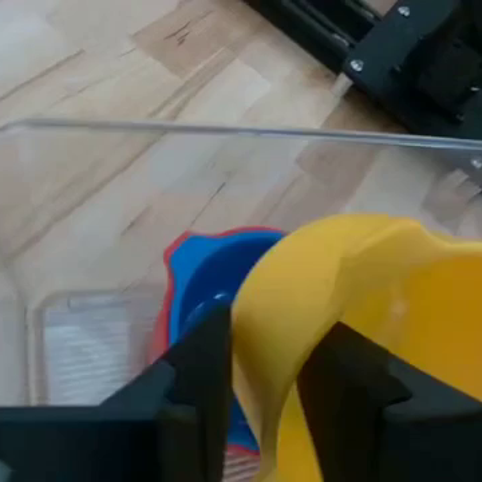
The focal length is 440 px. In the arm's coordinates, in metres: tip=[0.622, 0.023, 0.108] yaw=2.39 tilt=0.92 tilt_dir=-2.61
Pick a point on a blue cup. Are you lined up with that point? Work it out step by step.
Blue cup: pixel (210, 289)
Going straight down, the gripper lands at: (165, 394)
Offset right in the picture ≈ 0.004 m
Offset up in the picture ≈ 0.031 m
Picture right, in the arm's axes = (cos(yaw), sin(yaw)) = (cos(2.39), sin(2.39)) = (-0.731, 0.683)
Picture up, in the arm's axes = (-sin(yaw), cos(yaw)) = (-0.683, -0.731)
Move = offset right × picture right + offset up × picture up = 0.004 × (-0.731, 0.683) + 0.031 × (-0.683, -0.731) = (-0.024, -0.020) m
Goal = tip + move = (0.622, 0.023) + (-0.024, -0.020) = (0.598, 0.003) m
Distance to move = √((-0.024)² + (-0.020)²) = 0.031 m
Lined up (within 0.02 m)? 0.031 ≥ 0.02, so no
